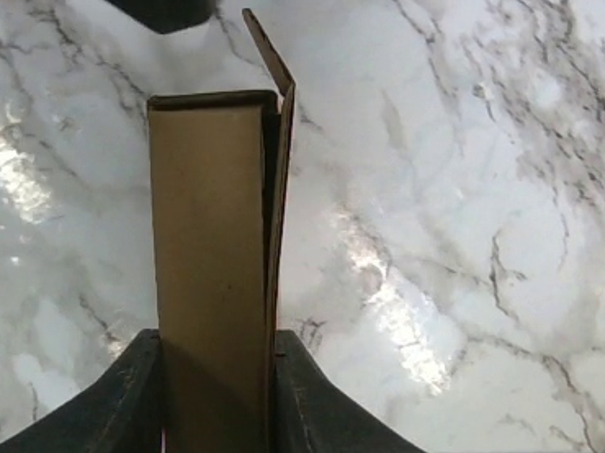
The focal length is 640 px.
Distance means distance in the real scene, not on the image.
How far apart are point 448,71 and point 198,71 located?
8.5 cm

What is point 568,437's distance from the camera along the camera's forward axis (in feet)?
0.801

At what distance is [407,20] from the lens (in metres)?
0.222

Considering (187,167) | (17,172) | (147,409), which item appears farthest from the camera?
(17,172)

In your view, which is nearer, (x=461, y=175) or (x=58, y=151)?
(x=58, y=151)

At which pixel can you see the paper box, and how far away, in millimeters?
[211,339], 133 millimeters

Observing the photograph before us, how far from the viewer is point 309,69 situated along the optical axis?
0.218m

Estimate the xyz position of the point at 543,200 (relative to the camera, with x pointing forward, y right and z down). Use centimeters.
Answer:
(23.4, 8.4, -0.9)

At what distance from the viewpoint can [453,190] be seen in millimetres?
229

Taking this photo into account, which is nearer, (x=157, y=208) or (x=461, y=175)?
(x=157, y=208)

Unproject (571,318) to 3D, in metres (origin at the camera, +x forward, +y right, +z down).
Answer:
(0.240, 0.097, 0.033)

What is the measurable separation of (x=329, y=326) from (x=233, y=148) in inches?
4.53

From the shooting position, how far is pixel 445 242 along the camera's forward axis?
0.756 feet

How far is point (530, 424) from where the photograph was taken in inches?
9.50

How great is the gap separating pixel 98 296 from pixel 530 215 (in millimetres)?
154

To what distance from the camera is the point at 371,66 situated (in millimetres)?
221

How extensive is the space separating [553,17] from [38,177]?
183mm

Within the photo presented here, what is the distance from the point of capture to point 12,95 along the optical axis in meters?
0.205
